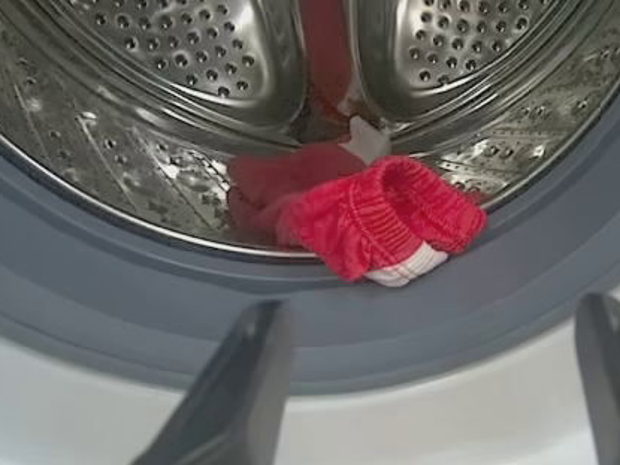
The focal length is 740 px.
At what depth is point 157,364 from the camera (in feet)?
0.961

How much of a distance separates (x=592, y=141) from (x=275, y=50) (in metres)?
0.348

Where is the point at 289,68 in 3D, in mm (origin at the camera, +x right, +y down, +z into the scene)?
(-15, -130, 581)

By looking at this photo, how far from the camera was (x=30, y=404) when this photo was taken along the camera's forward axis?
11.95 inches

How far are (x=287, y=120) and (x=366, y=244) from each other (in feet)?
0.993

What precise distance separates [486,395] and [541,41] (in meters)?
0.323

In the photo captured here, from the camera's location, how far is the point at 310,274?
0.327 meters

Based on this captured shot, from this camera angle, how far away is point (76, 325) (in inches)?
11.14

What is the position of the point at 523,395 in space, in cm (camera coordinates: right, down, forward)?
(9.1, 7.0, 30.2)

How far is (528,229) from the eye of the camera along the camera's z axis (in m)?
0.288

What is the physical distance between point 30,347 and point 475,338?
0.165 m

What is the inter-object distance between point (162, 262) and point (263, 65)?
0.284 metres

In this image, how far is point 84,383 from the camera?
0.298 meters

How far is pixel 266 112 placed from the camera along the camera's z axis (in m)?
0.590

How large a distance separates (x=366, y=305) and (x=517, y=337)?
63mm

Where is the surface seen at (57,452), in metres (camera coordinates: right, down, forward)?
(-0.101, 0.089, 0.320)

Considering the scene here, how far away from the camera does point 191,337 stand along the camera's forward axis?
28.9 centimetres

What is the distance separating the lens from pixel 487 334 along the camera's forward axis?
280 mm
